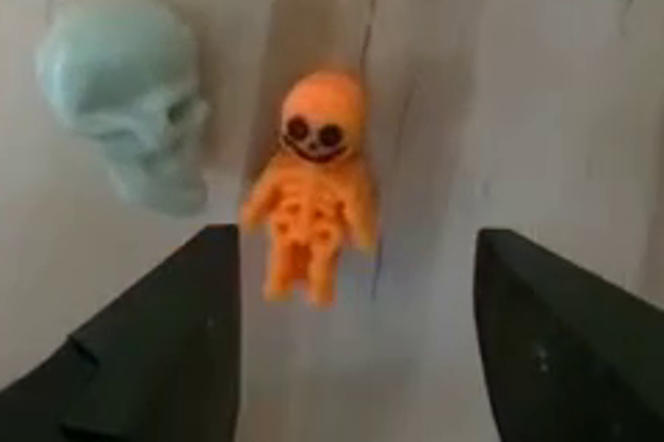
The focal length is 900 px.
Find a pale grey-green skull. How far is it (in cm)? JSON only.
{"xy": [131, 106], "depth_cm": 12.7}
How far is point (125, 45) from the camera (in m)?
0.126
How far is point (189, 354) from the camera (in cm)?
7.3
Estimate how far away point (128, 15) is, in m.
0.128
